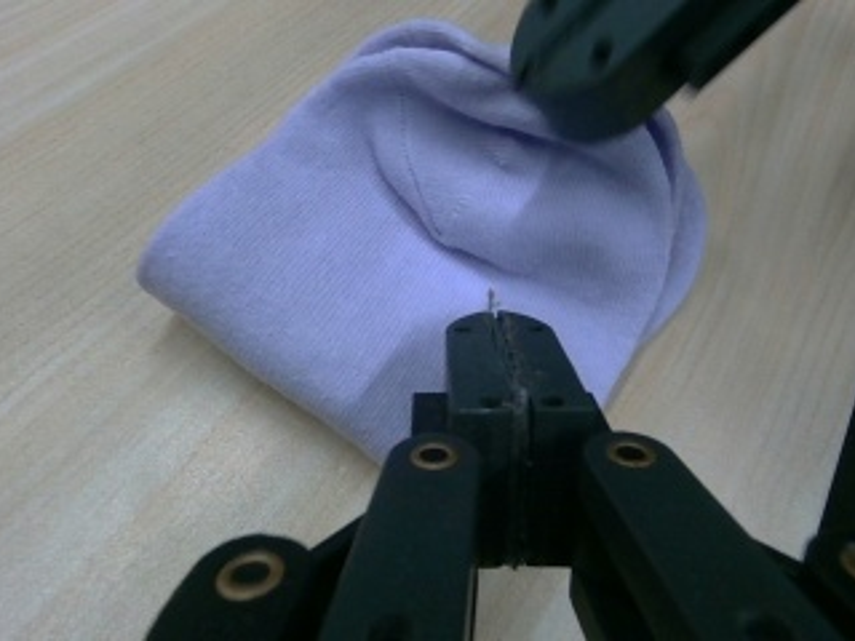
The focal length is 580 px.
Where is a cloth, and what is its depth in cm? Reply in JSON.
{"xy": [418, 241], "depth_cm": 11.9}
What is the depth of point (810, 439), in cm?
13.1
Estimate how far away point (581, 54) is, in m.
0.081
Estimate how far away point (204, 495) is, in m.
0.102
